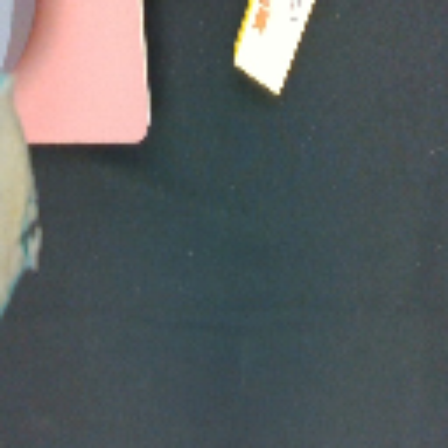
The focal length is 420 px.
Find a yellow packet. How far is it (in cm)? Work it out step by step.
Location: (278, 40)
Opposite edges: (242, 29), (295, 48)
Size in the image = √((295 - 242)² + (48 - 29)²) = 56 px
True size ≈ 3.4 cm
Depth = focal length × true size / size in the image = 420 × 3.4 / 56 = 25.5 cm
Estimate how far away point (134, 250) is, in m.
0.322
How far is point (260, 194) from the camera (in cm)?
31.3
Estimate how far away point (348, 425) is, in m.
0.378
